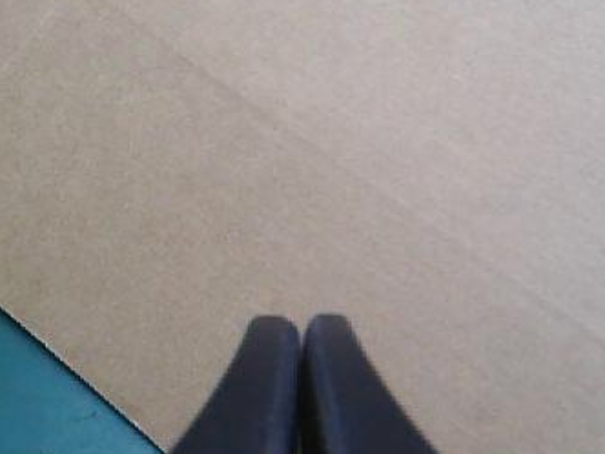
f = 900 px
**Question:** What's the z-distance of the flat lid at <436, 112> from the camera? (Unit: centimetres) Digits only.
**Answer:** 34.9

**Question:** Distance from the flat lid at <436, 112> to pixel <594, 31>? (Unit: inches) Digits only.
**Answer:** 3.5

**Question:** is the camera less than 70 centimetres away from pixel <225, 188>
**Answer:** Yes.

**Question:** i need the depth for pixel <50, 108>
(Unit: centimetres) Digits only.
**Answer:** 33.1

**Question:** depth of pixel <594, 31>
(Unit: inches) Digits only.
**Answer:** 15.1

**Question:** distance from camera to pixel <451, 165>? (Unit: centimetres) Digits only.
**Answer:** 33.5

